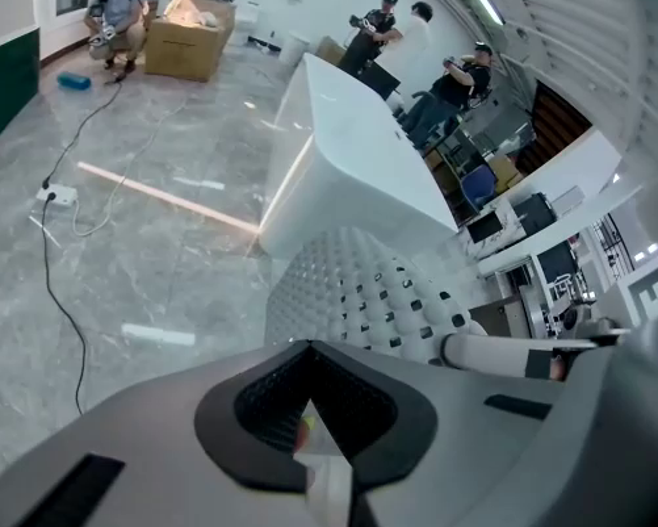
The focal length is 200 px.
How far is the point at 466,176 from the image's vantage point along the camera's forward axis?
2.163 metres

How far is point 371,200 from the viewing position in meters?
0.588

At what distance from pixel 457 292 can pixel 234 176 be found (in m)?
2.197

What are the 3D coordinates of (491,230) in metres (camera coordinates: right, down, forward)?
(2.047, -0.363, 2.118)

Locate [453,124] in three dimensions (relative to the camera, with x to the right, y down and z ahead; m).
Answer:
(1.614, -1.692, 1.941)

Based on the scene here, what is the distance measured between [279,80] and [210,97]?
1151 mm

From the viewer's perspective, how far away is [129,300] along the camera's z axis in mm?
511

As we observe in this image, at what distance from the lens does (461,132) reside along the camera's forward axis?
2371mm

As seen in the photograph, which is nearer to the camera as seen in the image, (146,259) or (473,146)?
(146,259)

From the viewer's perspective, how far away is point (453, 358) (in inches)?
5.01

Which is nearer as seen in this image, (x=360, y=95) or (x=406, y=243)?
(x=406, y=243)

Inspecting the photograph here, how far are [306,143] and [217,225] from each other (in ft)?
1.824

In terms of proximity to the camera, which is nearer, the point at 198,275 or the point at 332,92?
the point at 198,275

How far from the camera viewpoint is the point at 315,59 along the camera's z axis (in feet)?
3.311

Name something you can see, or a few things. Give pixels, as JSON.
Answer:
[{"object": "bath mat", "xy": [364, 284]}]

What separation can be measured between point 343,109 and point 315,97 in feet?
0.485

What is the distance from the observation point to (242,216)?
2.927 ft

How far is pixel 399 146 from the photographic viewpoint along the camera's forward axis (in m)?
0.895
